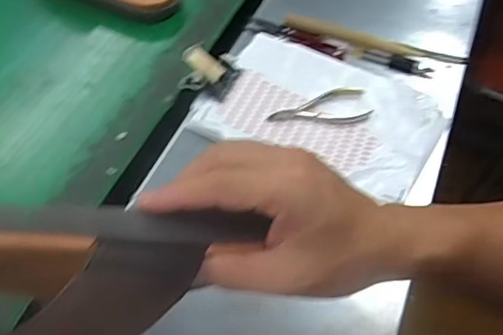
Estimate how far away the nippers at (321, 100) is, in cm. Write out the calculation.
Edges: (270, 114), (371, 114)
Physical span ≈ 10.0 cm
Apparent span = 371 − 270 = 101 px
Focal length ≈ 550 px
Distance = focal length × physical span ÷ apparent span = 550 × 10.0 ÷ 101 = 54.5 cm
